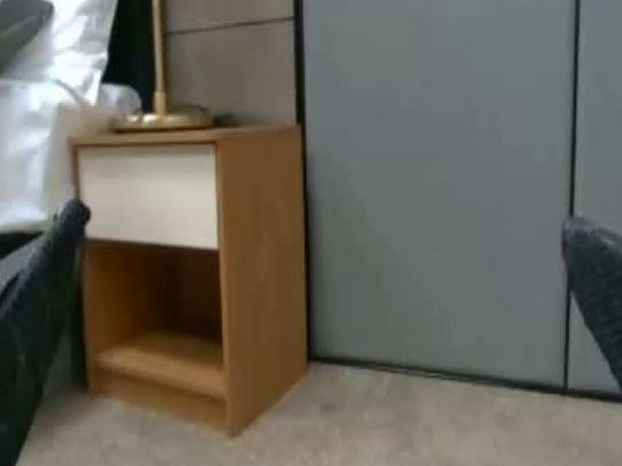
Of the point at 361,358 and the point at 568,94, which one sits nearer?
the point at 568,94

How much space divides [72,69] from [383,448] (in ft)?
2.73

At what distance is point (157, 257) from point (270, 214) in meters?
0.39

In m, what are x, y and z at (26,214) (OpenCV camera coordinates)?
(-0.516, -0.025, 0.993)

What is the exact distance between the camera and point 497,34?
1094 mm

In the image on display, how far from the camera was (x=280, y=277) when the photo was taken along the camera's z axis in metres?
1.15

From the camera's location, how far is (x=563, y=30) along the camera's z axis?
1.05m

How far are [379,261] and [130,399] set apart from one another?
1.877 feet

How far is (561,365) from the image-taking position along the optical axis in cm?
112.0

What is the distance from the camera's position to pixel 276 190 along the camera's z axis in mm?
1120

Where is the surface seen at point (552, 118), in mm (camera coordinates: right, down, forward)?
(452, -161, 1074)

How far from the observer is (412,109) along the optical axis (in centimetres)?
116.8

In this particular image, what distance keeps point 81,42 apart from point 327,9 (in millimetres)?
529

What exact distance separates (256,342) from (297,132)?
347 millimetres

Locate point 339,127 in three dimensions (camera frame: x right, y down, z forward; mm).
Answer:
(60, -170, 1228)

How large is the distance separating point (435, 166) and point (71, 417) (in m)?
0.83

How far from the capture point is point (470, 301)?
1172 millimetres

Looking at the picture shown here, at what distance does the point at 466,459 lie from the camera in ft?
3.00

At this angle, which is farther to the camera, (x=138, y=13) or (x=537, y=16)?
(x=138, y=13)

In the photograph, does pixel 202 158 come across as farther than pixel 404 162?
No

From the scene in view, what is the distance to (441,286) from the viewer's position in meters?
1.19
